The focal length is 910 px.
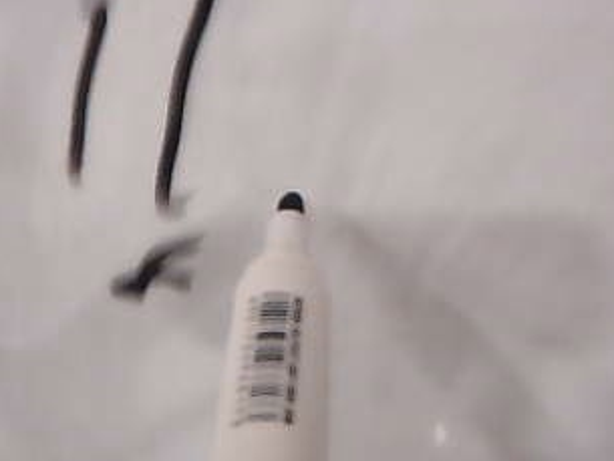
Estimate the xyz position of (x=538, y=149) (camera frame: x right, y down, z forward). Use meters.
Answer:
(0.039, -0.014, 0.156)

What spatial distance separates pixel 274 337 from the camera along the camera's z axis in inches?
4.84

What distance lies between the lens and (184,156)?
0.177 metres

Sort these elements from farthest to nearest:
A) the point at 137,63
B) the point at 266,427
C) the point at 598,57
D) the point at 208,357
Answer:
1. the point at 208,357
2. the point at 137,63
3. the point at 598,57
4. the point at 266,427

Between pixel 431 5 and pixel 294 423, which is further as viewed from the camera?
pixel 431 5

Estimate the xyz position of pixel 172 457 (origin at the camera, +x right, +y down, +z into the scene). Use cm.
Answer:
(-3.1, 5.3, 21.0)

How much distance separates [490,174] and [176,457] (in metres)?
0.101

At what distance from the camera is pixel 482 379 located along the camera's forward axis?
0.178 meters

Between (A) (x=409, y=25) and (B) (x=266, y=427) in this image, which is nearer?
(B) (x=266, y=427)

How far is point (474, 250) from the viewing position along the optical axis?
6.59 inches

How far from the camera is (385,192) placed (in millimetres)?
168

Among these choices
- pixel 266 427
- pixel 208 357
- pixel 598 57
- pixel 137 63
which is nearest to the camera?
pixel 266 427

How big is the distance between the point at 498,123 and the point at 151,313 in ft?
0.274

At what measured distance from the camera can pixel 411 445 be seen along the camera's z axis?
0.620 feet

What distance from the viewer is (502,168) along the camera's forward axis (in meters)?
0.160

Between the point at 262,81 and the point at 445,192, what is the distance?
0.038m

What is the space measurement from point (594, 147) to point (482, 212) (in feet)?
0.073

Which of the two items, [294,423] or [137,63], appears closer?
[294,423]

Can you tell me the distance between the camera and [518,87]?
153 mm

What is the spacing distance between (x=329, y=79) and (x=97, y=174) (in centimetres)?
5.3

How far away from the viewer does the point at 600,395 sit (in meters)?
0.172

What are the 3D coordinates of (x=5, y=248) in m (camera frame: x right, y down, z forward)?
(-0.065, 0.004, 0.198)

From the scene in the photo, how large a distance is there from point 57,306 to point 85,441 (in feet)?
0.120
